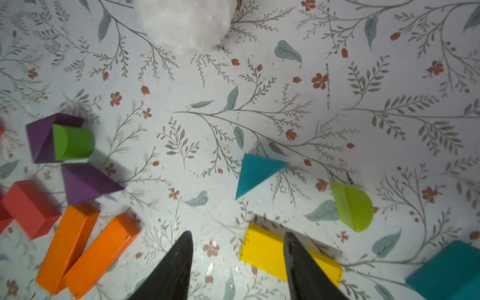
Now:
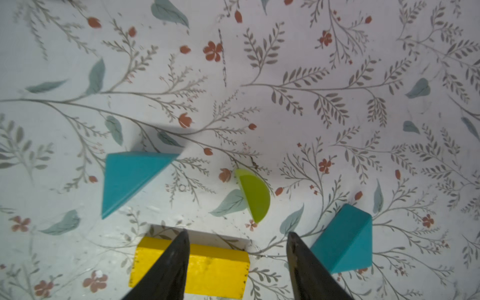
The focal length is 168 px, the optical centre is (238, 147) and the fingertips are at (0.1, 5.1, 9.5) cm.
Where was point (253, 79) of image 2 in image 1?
[354, 104]
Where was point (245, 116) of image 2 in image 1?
[344, 136]
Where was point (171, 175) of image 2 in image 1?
[275, 177]
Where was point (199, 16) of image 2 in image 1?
[310, 54]
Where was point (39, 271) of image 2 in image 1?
[178, 229]
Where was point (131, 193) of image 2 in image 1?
[251, 187]
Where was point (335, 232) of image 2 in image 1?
[441, 269]
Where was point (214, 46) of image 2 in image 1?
[321, 77]
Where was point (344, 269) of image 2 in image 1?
out of view
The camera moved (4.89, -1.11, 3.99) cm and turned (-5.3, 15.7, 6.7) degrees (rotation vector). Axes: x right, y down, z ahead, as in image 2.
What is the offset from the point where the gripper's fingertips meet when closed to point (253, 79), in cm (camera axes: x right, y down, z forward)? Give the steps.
In image 1: (354, 104)
Lens distortion: small
Corrected for the turn = (354, 104) rotated by (5.3, -15.7, -6.7) degrees = (292, 84)
Shift in x = 292 − 253 = 39 px
Pixels from centre = 292 − 238 = 54 px
Depth = (focal length × move right − pixels from centre × move ahead) ÷ shift = (168 × 4.89 − 54 × 3.99) ÷ 39 = (821.52 − 215.46) ÷ 39 = 606.06 ÷ 39 = 15.5 cm
Right of the camera ≈ 1.4 cm
Down from the camera ≈ -5.9 cm
Offset = (right, down, depth) − fingertips = (1.4, -5.9, 15.5) − (0.1, 5.1, 9.5) = (1.3, -11.0, 6.0) cm
Between the fingers? no
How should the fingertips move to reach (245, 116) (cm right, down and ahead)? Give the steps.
In image 1: (344, 136)
Lens distortion: small
Corrected for the turn = (344, 136) rotated by (5.3, -15.7, -6.7) degrees = (286, 114)
Shift in x = 286 − 245 = 41 px
Pixels from centre = 286 − 238 = 48 px
Depth = (focal length × move right − pixels from centre × move ahead) ÷ shift = (168 × 4.89 − 48 × 3.99) ÷ 41 = (821.52 − 191.52) ÷ 41 = 630 ÷ 41 = 15.4 cm
Right of the camera ≈ 0.7 cm
Down from the camera ≈ -2.6 cm
Offset = (right, down, depth) − fingertips = (0.7, -2.6, 15.4) − (0.1, 5.1, 9.5) = (0.6, -7.7, 5.9) cm
Between the fingers? no
